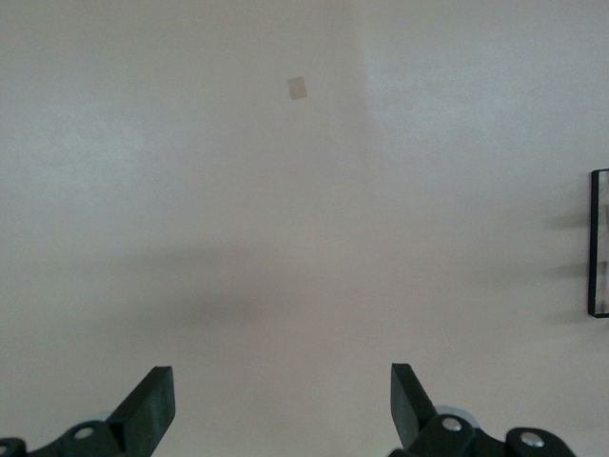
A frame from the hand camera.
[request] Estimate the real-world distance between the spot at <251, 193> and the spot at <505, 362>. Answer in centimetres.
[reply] 48.3 centimetres
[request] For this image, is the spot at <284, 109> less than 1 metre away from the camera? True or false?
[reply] true
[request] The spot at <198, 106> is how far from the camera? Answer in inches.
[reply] 21.2 inches
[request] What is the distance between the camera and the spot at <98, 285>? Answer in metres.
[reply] 0.588 metres
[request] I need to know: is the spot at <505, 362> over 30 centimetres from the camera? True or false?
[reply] true
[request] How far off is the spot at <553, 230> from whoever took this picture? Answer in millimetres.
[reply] 550 millimetres
